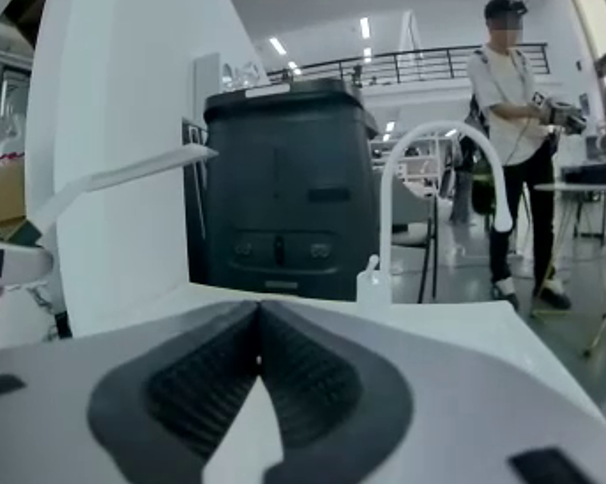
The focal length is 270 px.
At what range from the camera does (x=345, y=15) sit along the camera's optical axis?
4298 millimetres

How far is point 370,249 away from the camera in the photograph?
2.553 ft

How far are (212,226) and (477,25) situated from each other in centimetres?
653.4

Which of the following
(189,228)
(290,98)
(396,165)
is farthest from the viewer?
(189,228)

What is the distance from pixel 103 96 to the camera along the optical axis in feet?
1.174

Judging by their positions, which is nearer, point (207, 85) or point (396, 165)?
point (396, 165)

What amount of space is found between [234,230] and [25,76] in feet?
6.640

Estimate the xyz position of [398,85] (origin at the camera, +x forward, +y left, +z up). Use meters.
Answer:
(4.573, -1.987, 2.948)

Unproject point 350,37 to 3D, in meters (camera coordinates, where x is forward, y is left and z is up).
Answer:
(4.673, -1.190, 4.294)

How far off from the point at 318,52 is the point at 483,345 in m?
6.318

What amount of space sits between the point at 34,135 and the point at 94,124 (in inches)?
36.91

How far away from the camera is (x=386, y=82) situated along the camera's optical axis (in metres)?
4.750

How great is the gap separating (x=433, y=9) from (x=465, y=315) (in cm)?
635.7

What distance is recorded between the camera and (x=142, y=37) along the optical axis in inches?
15.80

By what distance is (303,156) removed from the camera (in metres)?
0.713

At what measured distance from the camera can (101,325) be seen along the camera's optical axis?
1.577ft

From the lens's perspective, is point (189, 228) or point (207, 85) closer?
point (189, 228)

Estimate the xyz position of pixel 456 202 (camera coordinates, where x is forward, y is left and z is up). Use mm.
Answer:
(3565, -2166, 464)

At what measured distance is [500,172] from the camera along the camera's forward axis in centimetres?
37.6

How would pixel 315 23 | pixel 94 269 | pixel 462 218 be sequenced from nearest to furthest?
pixel 94 269
pixel 462 218
pixel 315 23

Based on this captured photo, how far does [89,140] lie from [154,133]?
0.491 ft

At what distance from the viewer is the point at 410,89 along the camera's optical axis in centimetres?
453.5

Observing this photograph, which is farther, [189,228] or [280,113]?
[189,228]
